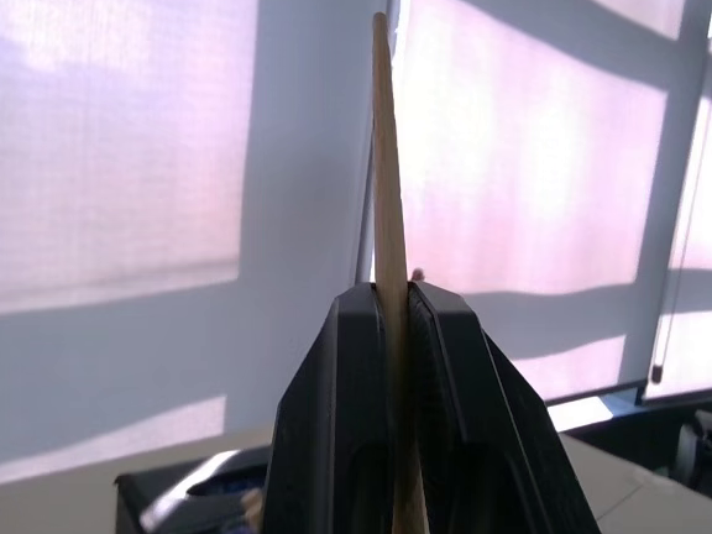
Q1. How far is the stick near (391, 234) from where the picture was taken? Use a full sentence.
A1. Looking through the camera, the stick near (391, 234) is about 0.095m away.

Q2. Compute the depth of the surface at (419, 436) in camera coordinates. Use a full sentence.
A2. The camera depth at the surface at (419, 436) is 0.075m.

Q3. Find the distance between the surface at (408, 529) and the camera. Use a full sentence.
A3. In camera coordinates, the surface at (408, 529) has a depth of 0.079m.

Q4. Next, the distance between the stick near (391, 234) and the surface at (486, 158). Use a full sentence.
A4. The actual distance between the stick near (391, 234) and the surface at (486, 158) is close to 0.939m.

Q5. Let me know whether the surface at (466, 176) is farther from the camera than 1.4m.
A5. no

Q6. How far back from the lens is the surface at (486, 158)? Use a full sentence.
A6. The surface at (486, 158) is at a depth of 0.975m.

